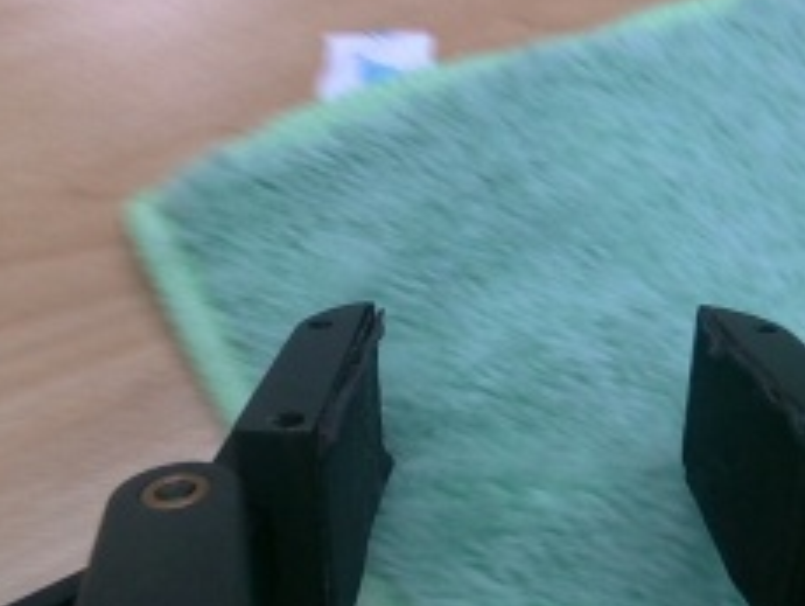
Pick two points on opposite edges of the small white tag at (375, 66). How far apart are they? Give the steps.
True size ≈ 2.1 cm
Edge pixels: (323, 66), (432, 66)
Size in pixels = 432 − 323 = 109 px
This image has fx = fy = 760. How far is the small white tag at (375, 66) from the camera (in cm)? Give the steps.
Depth = focal length × true size ÷ size in pixels = 760 × 2.1 ÷ 109 = 14.6 cm
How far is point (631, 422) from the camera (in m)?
0.113
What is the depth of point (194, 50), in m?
0.140
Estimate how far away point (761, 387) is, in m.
0.081
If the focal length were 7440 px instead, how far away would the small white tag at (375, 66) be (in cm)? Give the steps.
Depth = focal length × true size ÷ size in pixels = 7440 × 2.1 ÷ 109 = 143.3 cm
